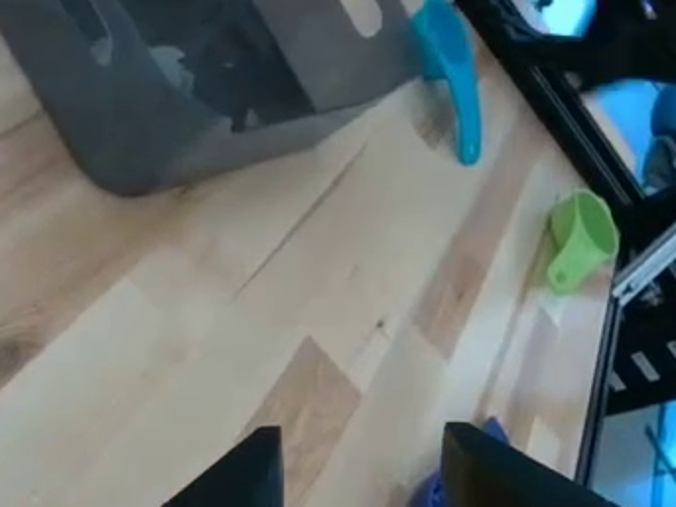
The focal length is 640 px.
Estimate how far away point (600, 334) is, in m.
0.583
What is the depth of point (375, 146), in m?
0.454
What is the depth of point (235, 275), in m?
0.326
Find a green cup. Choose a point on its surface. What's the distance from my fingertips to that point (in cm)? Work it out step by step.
Where the fingertips would meet: at (362, 453), depth ≈ 11.0 cm
Green cup: at (584, 229), depth ≈ 55.4 cm
Forward = object depth - fingertip depth = 55.4 - 11.0 = 44.4 cm
Right of the fingertips ≈ 23.5 cm
Down from the fingertips ≈ -11.7 cm
Total distance = sqrt(forward^2 + right^2 + down^2) = sqrt(44.4^2 + 23.5^2 + (-11.7)^2) = 51.6 cm
